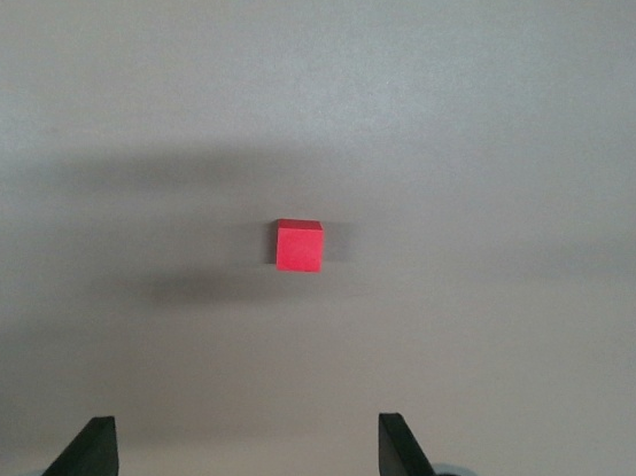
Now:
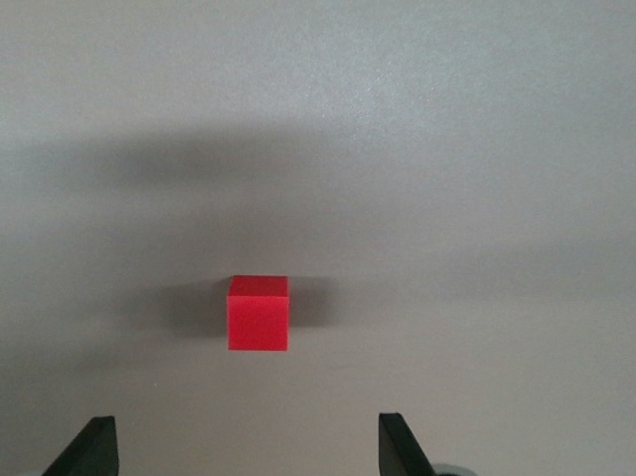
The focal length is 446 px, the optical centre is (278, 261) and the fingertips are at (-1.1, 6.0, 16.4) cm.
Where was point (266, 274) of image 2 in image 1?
[304, 219]
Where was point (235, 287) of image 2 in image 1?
[283, 224]
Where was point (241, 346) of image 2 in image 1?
[285, 267]
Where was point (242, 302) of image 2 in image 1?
[289, 232]
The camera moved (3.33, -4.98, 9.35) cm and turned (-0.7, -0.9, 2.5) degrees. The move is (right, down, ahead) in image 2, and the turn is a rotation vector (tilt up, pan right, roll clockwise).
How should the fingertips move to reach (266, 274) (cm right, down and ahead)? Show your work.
Match in image 1: (304, 219)
Lens distortion: small
Corrected for the turn = (304, 219) rotated by (0.7, 0.9, -2.5) degrees = (309, 212)
Shift in y = 212 - 274 = -62 px
Pixels from centre = 212 - 261 = -49 px
Depth = (focal length * move down - pixels from centre * move ahead) / shift = (446 * (-4.98) - (-49) * 9.35) / (-62) = (-2221.08 - (-458.15)) / (-62) = -1762.93 / (-62) = 28.4 cm
Right of the camera = (x - centre x) * depth / focal length = (266 - 278) * 28.4 / 446 = -0.8 cm
Down from the camera = (y - centre y) * depth / focal length = (274 - 261) * 28.4 / 446 = 0.8 cm
From the fingertips = (right, down, depth) - fingertips = (-0.8, 0.8, 28.4) - (-1.1, 6.0, 16.4) = (0.3, -5.2, 12.0) cm
If I closed now, would that point be between the fingertips? no
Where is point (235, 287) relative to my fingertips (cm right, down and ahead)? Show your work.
Match in image 1: (283, 224)
Lens distortion: small
Corrected for the turn = (283, 224) rotated by (0.7, 0.9, -2.5) degrees = (288, 218)
Shift in y = 218 - 287 = -69 px
Pixels from centre = 218 - 261 = -43 px
Depth = (focal length * move down - pixels from centre * move ahead) / shift = (446 * (-4.98) - (-43) * 9.35) / (-69) = (-2221.08 - (-402.05)) / (-69) = -1819.03 / (-69) = 26.4 cm
Right of the camera = (x - centre x) * depth / focal length = (235 - 278) * 26.4 / 446 = -2.5 cm
Down from the camera = (y - centre y) * depth / focal length = (287 - 261) * 26.4 / 446 = 1.5 cm
From the fingertips = (right, down, depth) - fingertips = (-2.5, 1.5, 26.4) - (-1.1, 6.0, 16.4) = (-1.4, -4.5, 10.0) cm
If I closed now, would that point be between the fingertips? no
